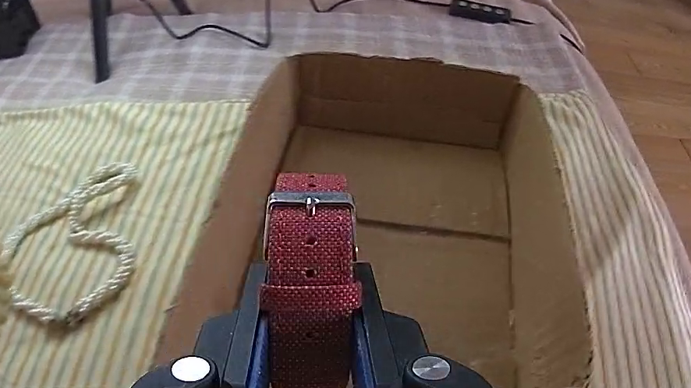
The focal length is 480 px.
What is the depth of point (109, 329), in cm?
24.4
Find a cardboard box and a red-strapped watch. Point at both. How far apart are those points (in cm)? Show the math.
Cardboard box: pixel (443, 153), depth ≈ 32.7 cm
Red-strapped watch: pixel (309, 298), depth ≈ 9.5 cm
Gap in the image plane ≈ 9.8 cm
Depth gap = 32.7 − 9.5 = 23.2 cm
Straight-line distance = √(gap in the image plane² + depth gap²) = √(9.8² + 23.2²) = 25.2 cm
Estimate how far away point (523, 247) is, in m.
0.255
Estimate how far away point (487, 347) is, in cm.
22.7
